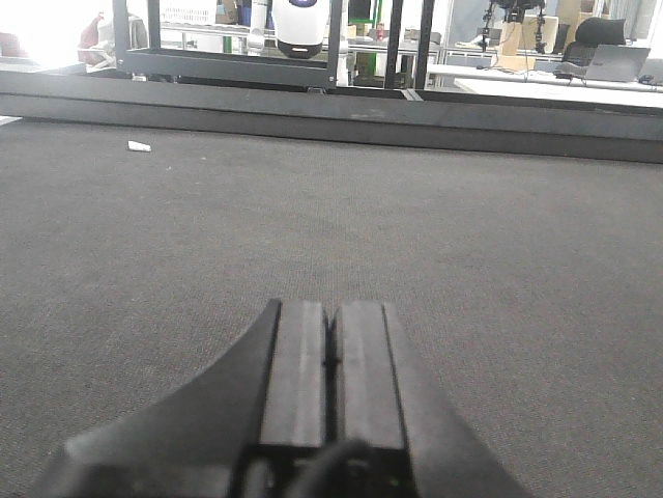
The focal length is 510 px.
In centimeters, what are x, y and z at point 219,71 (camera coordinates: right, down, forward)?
(-30.4, -46.8, 155.3)

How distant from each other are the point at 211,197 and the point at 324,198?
0.448 feet

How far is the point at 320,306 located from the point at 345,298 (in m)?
0.31

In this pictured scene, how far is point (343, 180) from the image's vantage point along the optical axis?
2.336 ft

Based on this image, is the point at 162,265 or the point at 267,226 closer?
the point at 162,265

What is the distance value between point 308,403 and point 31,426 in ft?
0.84

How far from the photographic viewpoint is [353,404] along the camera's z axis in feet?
0.27

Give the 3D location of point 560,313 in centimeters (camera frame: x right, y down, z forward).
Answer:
(19.4, 7.1, 41.8)

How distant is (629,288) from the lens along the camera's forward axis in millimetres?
467

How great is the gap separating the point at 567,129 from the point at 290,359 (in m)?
0.93

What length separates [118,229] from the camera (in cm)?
51.2

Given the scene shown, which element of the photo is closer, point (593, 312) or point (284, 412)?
point (284, 412)

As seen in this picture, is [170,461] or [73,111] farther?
[73,111]

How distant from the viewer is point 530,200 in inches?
26.72

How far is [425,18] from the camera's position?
4.711 feet

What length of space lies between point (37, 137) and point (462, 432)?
0.89m

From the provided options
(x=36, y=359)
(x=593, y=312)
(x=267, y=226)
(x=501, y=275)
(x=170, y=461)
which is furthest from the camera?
(x=267, y=226)

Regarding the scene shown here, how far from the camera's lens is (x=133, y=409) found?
29.8 cm

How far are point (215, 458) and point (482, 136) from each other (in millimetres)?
915

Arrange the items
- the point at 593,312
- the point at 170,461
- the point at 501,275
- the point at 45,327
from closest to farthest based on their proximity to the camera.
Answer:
1. the point at 170,461
2. the point at 45,327
3. the point at 593,312
4. the point at 501,275

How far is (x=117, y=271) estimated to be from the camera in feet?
1.43

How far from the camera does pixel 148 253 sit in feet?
1.53

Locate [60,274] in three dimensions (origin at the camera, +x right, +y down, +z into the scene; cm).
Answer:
(-21.2, 3.9, 42.3)
